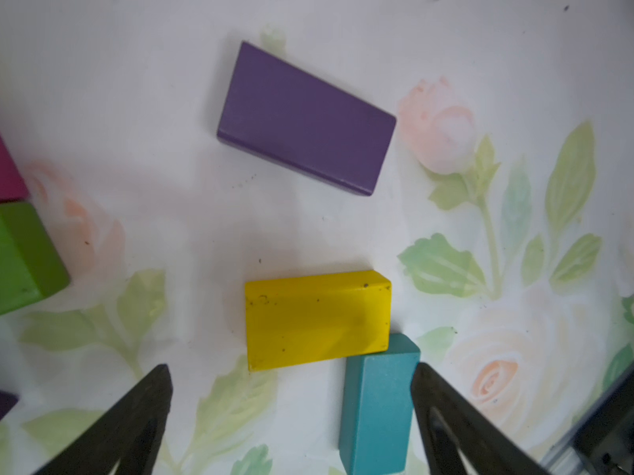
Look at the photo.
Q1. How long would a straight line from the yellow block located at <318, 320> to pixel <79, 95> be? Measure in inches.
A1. Roughly 4.5in.

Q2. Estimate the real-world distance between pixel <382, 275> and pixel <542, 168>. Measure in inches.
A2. Roughly 4.0in.

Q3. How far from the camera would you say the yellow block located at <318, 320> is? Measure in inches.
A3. Roughly 4.3in.

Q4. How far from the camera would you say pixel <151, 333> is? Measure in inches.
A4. Roughly 4.1in.

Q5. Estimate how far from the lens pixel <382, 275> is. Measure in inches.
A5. Roughly 5.2in.

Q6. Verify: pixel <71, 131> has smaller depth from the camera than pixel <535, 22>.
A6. Yes.

